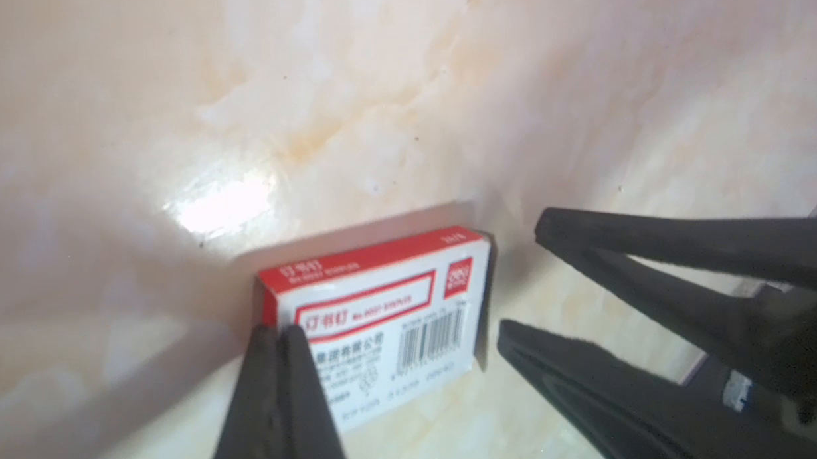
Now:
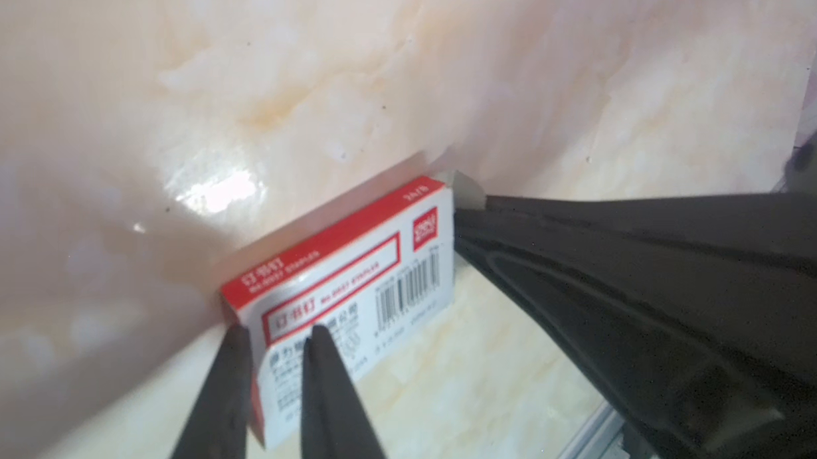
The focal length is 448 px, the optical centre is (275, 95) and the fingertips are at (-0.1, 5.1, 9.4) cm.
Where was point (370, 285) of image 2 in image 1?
[398, 318]
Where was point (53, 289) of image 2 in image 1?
[86, 321]
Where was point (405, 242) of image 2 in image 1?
[438, 284]
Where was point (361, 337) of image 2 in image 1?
[378, 374]
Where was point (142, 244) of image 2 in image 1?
[176, 276]
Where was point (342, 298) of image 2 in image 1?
[372, 322]
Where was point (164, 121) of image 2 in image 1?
[200, 156]
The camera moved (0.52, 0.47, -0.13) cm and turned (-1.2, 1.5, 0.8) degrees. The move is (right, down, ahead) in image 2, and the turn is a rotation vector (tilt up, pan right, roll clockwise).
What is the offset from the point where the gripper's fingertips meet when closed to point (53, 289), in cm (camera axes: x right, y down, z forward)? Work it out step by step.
Same point in image 1: (86, 321)
Lens distortion: small
Without the rotation = (86, 321) rotated by (1.2, -1.5, -0.8) degrees = (77, 315)
Parallax in y = 315 - 289 = 26 px
Pixels from centre = 315 - 95 = 220 px
Depth = (focal length * move down - pixels from centre * move ahead) / parallax = (448 * 0.47 - 220 * (-0.13)) / 26 = (210.56 - (-28.6)) / 26 = 239.16 / 26 = 9.2 cm
Right of the camera: about -4.6 cm
Down from the camera: about 3.7 cm
Offset = (right, down, depth) - fingertips = (-4.6, 3.7, 9.2) - (-0.1, 5.1, 9.4) = (-4.5, -1.4, -0.2) cm
Would the fingertips close on that exact spot? maybe
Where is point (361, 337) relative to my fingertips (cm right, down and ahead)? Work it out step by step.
Same point in image 1: (378, 374)
Lens distortion: small, but non-square pixels can throw off triangulation
Depth by eye: about 11.7 cm
Right of the camera: about 2.3 cm
Down from the camera: about 5.9 cm
Offset = (right, down, depth) - fingertips = (2.3, 5.9, 11.7) - (-0.1, 5.1, 9.4) = (2.4, 0.8, 2.3) cm
Would the fingertips close on that exact spot? no
